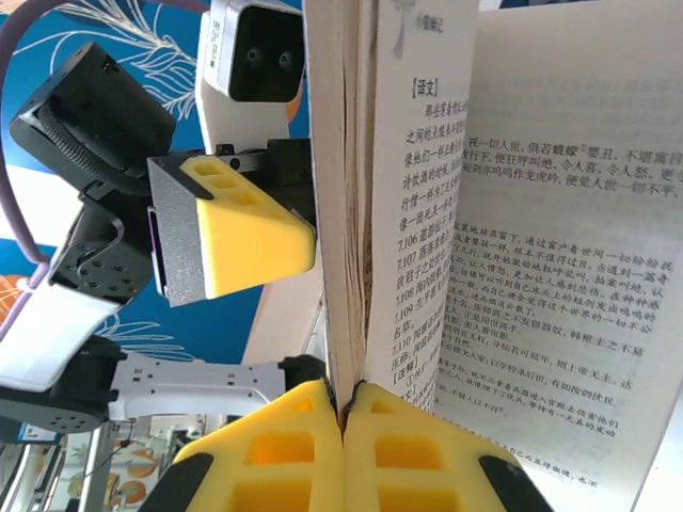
Operator: Of the point at column 53, row 141 and the point at column 179, row 17, which sits deeper in the scene?
Robot: the point at column 179, row 17
Operator: What's the camera's distance to the point at column 72, row 146 in centimeters?
Robot: 21.8 cm
Operator: Which object lies further away from the lens, the point at column 297, row 318 or the point at column 110, row 45?
Robot: the point at column 297, row 318
Operator: How far does the camera sit from the point at column 153, row 70 in centimeters?
Robot: 60.3 cm
Operator: Could you tell me how far apart the point at column 179, row 17 and the point at column 110, row 45 really are in centimeters?
Robot: 10.3 cm
